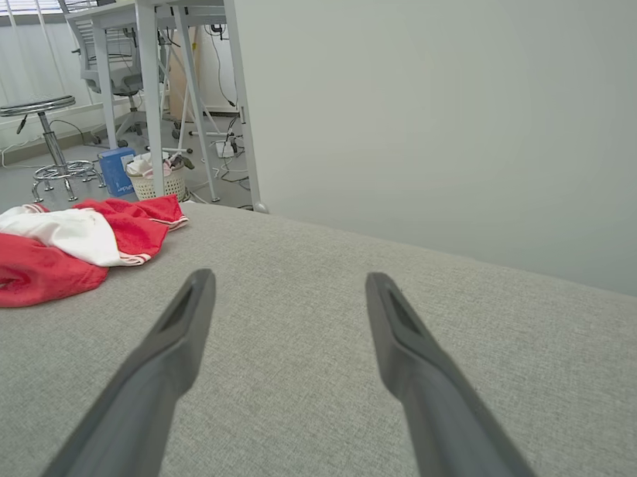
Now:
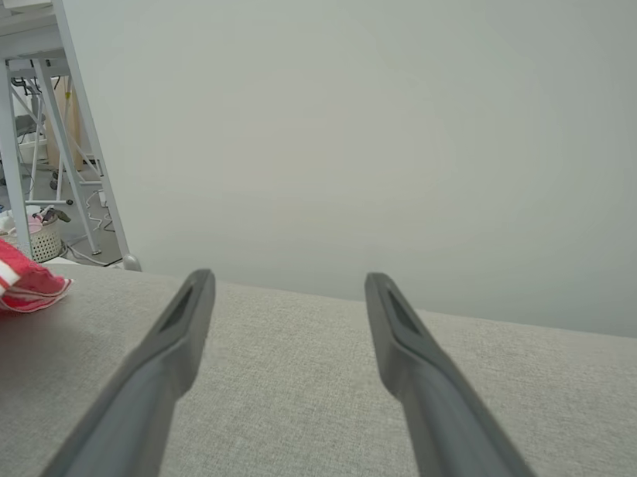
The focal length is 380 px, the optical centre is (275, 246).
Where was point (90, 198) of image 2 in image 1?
[208, 148]
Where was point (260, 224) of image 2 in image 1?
[408, 182]
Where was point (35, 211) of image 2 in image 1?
[165, 157]
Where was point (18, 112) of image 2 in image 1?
[156, 61]
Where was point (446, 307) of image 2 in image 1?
[627, 295]
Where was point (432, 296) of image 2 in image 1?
[610, 281]
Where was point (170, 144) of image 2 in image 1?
[320, 91]
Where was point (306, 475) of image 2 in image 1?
[534, 449]
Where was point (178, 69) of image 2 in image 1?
[342, 9]
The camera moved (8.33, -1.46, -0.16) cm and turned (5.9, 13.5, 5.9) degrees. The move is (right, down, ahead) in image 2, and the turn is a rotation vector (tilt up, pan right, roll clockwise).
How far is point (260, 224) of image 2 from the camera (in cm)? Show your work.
Same point in image 1: (408, 182)
Lens distortion: small
Corrected for the turn = (408, 182) rotated by (-5.9, -13.5, -5.9) degrees = (308, 216)
Disparity in x = 308 - 260 = 48 px
Pixels from centre = 308 - 275 = 33 px
Depth = (focal length · move right - pixels from centre · move ahead) / disparity = (380 · 8.33 - 33 · (-0.16)) / 48 = (3165.4 - (-5.28)) / 48 = 3170.68 / 48 = 66.1 cm
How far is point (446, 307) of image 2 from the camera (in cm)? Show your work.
Same point in image 1: (627, 295)
Lens distortion: too large to triangulate
Depth by eye ≈ 56.8 cm
